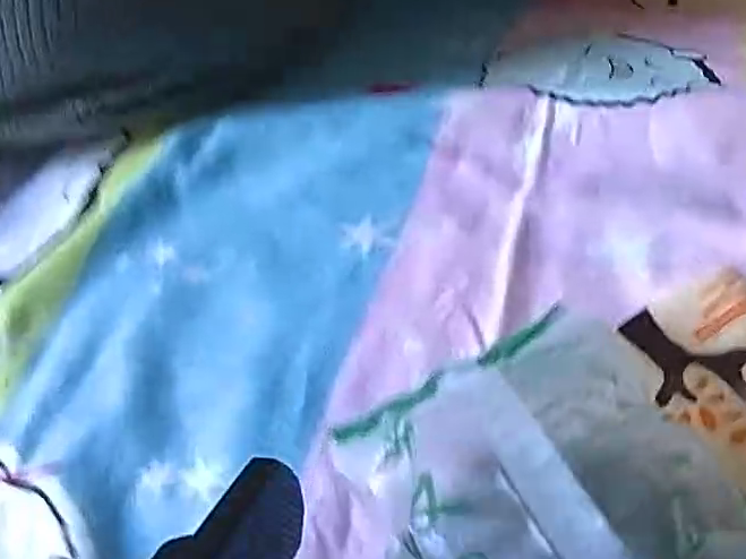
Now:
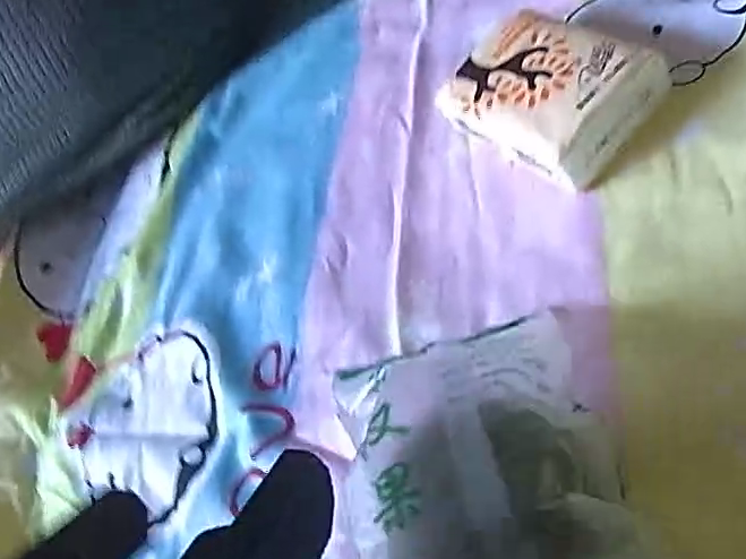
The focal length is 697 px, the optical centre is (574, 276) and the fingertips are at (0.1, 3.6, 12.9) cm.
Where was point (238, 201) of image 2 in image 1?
[182, 316]
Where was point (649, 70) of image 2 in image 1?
out of view
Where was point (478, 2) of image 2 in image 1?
[615, 193]
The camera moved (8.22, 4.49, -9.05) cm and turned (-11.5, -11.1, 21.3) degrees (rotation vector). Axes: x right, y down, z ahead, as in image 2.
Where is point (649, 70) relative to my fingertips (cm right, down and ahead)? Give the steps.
Same point in image 1: out of view, so can't triangulate
Estimated depth ~ 21.5 cm
Right of the camera ~ 2.4 cm
Down from the camera ~ -6.6 cm
Offset = (right, down, depth) - fingertips = (2.4, -6.6, 21.5) - (0.1, 3.6, 12.9) = (2.3, -10.2, 8.6) cm
Between the fingers? no
